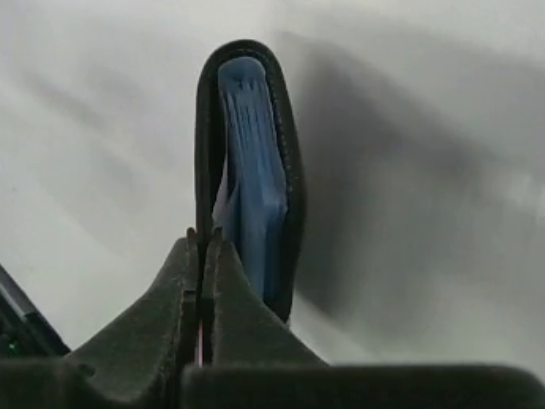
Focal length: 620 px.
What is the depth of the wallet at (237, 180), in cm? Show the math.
Physical size ≈ 2.6 cm
Edges: (195, 180), (302, 180)
Apparent size = 302 - 195 = 107 px
Distance = focal length · physical size / apparent size = 620 · 2.6 / 107 = 15.1 cm
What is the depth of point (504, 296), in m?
0.167
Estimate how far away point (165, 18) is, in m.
0.262
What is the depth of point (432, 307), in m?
0.188
